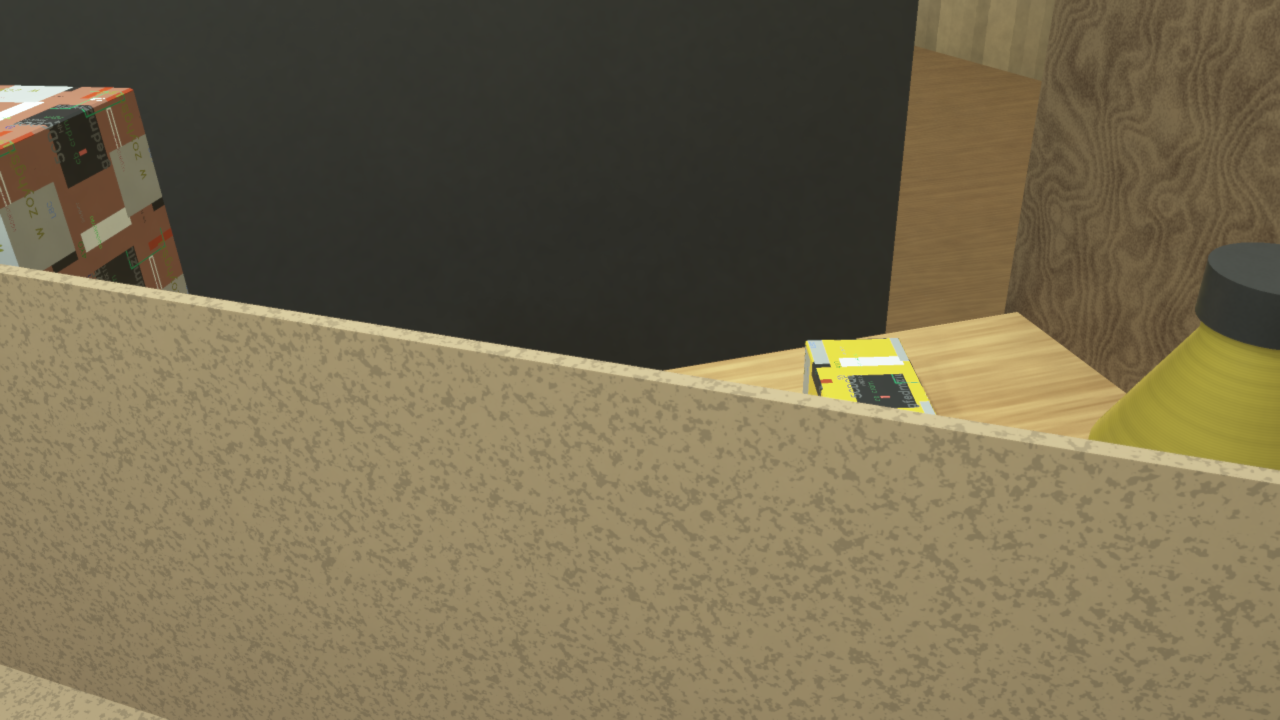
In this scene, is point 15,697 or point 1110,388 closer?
point 15,697

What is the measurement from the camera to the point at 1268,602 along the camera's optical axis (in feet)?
0.619

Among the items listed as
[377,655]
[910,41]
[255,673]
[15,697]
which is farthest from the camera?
[910,41]

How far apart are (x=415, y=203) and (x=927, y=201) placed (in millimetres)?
2585

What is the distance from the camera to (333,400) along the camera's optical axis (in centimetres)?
25.0

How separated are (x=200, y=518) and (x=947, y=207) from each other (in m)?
2.912

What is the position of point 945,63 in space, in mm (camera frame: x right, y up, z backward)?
(1300, 1262, -4404)

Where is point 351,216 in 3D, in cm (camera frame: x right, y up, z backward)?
(-18.3, 9.1, -65.6)

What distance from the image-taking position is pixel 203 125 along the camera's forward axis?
0.606 meters

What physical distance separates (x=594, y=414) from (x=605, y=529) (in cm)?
3.1

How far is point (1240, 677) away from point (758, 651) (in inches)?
3.82

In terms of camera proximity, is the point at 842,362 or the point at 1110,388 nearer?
the point at 842,362

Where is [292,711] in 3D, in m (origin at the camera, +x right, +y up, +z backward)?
(-0.108, -0.110, -0.323)

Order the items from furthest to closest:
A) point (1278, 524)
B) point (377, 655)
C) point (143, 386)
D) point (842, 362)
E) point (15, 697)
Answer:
point (842, 362), point (15, 697), point (377, 655), point (143, 386), point (1278, 524)

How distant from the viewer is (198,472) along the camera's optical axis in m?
0.282

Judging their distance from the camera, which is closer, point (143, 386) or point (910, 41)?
point (143, 386)

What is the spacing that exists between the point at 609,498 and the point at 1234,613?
0.411 ft

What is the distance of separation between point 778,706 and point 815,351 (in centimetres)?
26.8

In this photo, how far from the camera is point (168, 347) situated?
26.2cm

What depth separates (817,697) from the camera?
0.788 feet

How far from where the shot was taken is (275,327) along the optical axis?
0.804 feet

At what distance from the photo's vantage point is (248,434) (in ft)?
0.876

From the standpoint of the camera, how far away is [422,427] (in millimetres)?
244
